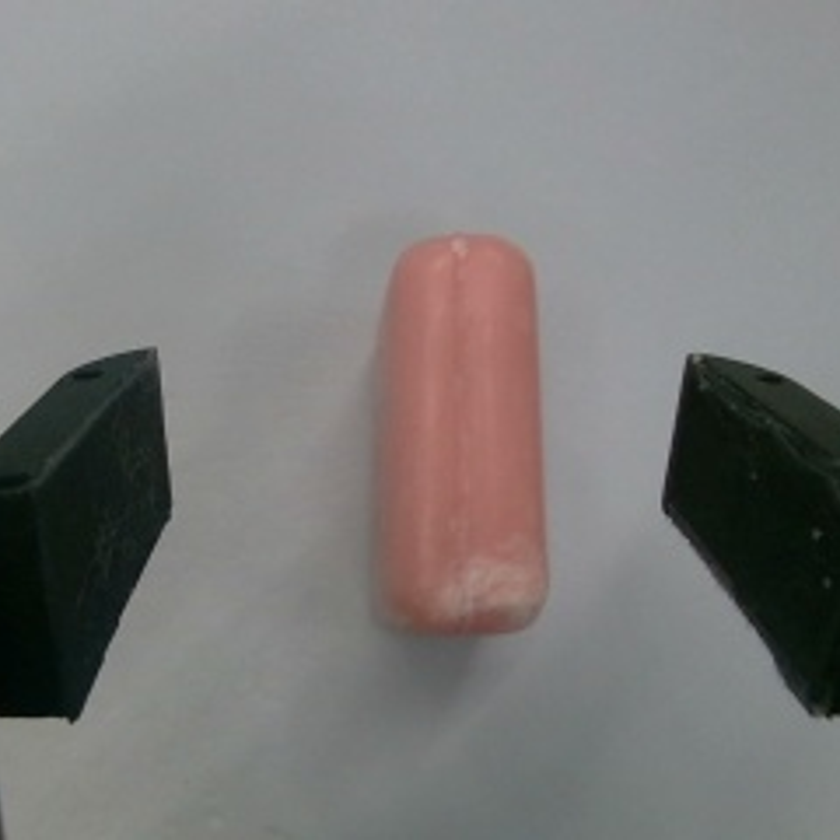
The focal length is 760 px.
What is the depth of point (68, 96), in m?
0.214
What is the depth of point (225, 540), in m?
0.185
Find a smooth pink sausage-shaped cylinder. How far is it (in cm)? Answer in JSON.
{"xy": [460, 565], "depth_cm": 13.5}
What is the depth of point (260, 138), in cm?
21.5
